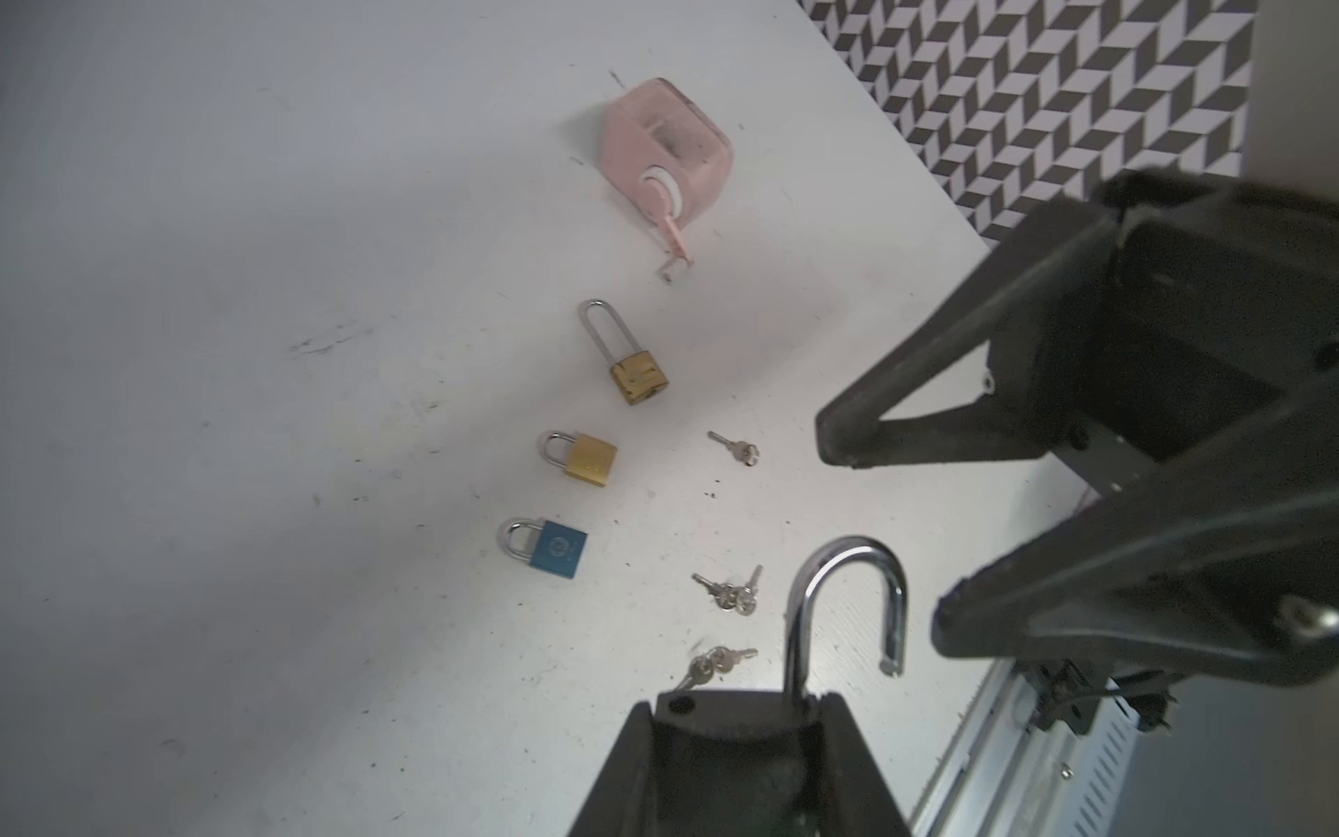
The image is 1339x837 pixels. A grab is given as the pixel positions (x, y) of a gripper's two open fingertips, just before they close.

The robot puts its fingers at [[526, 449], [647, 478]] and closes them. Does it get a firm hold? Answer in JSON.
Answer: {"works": true}

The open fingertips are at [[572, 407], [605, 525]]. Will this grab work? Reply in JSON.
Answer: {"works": false, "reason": "slips"}

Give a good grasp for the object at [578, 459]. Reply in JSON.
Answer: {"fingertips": [[543, 446], [627, 473]]}

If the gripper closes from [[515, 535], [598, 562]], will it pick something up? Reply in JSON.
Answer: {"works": true}

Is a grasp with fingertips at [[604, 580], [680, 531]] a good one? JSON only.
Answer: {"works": false, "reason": "misses"}

